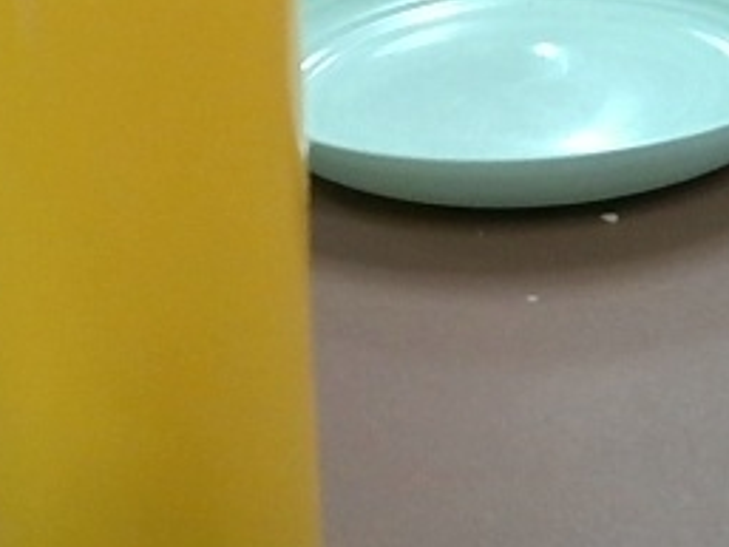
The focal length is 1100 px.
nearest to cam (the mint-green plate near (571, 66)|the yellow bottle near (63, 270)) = The yellow bottle.
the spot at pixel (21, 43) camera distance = 2.7 in.
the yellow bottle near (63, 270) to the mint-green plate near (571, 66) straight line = 12.2 in.
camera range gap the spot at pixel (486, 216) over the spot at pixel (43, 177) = 8.9 in.
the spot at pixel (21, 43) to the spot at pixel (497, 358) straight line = 7.5 in.
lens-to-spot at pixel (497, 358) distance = 9.8 in.
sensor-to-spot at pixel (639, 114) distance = 13.1 in.
